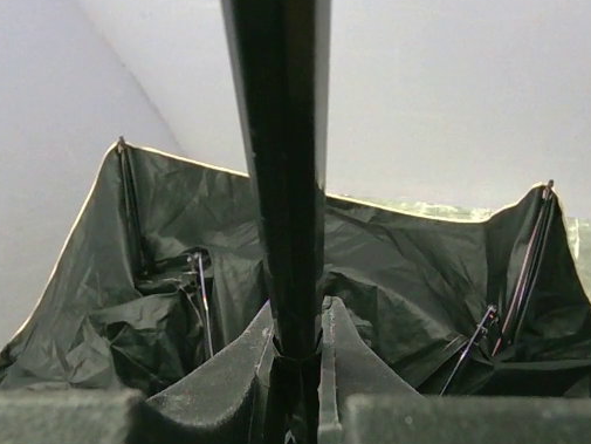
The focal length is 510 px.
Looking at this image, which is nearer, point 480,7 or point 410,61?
point 480,7

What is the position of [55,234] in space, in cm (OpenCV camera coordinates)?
(-32.1, 1.8, 69.9)

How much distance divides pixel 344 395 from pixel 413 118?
56.6 centimetres

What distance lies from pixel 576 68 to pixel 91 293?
1.550 ft

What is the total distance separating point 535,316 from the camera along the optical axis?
0.336 metres

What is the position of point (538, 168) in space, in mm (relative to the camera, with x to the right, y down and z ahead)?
(284, -63, 578)

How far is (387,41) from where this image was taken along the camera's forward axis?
0.539m

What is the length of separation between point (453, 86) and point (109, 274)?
39.4cm

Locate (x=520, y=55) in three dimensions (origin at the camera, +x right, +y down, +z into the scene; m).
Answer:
(0.218, -0.161, 0.485)

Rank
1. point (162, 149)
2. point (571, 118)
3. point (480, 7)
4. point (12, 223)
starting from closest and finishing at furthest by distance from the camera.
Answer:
point (480, 7)
point (571, 118)
point (12, 223)
point (162, 149)

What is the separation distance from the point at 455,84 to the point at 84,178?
509 mm

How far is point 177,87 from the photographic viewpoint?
0.756 meters

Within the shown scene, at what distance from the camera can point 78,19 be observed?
700 mm

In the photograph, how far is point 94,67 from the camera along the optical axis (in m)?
0.725

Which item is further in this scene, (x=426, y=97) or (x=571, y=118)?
(x=426, y=97)

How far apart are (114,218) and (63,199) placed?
0.340m

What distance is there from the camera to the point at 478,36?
0.489 metres

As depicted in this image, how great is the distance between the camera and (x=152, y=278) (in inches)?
16.04

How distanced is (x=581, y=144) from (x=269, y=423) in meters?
0.549

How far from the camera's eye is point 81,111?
2.345ft

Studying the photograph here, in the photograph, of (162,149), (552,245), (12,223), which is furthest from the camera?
(162,149)

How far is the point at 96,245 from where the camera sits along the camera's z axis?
0.410 meters
